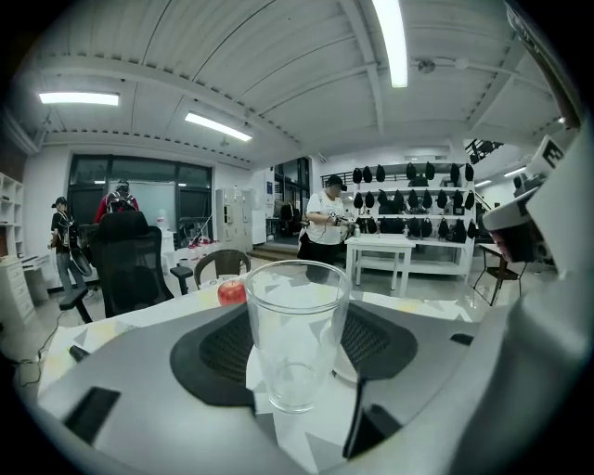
**I'd like the distance from the camera to point (198, 227). (Unit: meters)**
3.29 metres

**Could you check if point (194, 175) is closer to the camera than 2 metres? Answer yes or no.**
no

**is point (302, 134) nearer to camera compared to point (231, 178)
Answer yes or no.**
yes

**which is nearer, point (213, 239) or point (393, 190)**
point (393, 190)

**Judging from the image, how far is point (231, 178) from point (302, 134)? (Unit: meters)**
2.35 metres

**From this vantage point, how far off is point (173, 179)? (Unit: meters)**
2.62 metres

